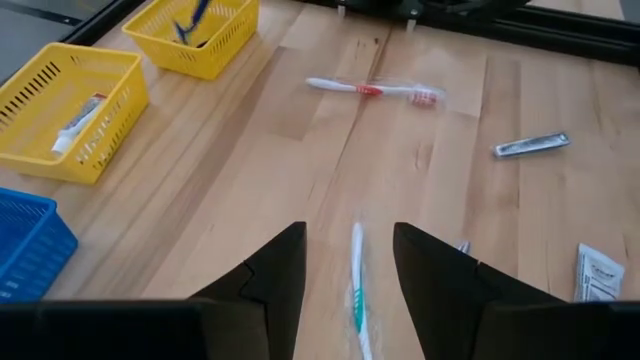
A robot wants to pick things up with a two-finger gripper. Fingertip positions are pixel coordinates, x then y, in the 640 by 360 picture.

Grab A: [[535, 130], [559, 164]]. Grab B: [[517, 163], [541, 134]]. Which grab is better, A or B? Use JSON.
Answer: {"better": "A", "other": "slips"}

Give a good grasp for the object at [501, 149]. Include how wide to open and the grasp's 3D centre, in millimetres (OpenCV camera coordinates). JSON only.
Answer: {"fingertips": [[521, 136], [536, 161]], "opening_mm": 35, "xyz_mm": [225, -37, 350]}

